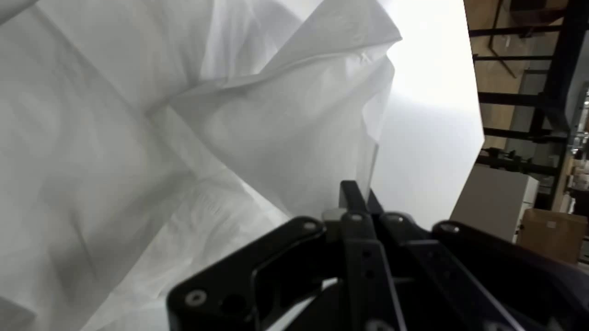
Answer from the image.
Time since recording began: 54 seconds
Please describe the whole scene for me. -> A black gripper reaches over a thin, crumpled white sheet that lies on a smooth white surface. Past the edge of the surface, on the right, there are dark metal frames and a brown cardboard box in the background.
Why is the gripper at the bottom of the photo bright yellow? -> It isn't yellow; it's black.
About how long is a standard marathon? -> A standard marathon is about 42.2 kilometres, or 26.2 miles, long.
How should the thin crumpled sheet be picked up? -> Pinch a raised fold gently and lift slowly.
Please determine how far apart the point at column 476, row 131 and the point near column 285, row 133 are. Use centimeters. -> 48.1 centimeters.
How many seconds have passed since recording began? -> 54 seconds
